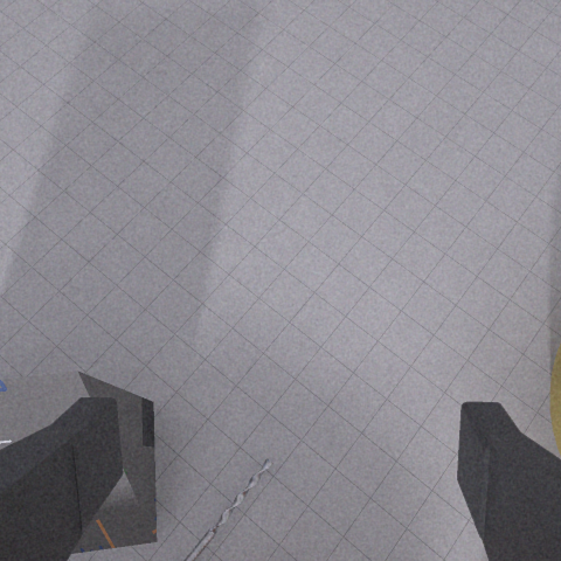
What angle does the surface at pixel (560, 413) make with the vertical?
~9 deg
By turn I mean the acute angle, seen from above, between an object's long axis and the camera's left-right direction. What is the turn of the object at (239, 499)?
~49 deg
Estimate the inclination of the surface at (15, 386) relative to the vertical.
~34 deg
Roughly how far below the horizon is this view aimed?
~71 deg
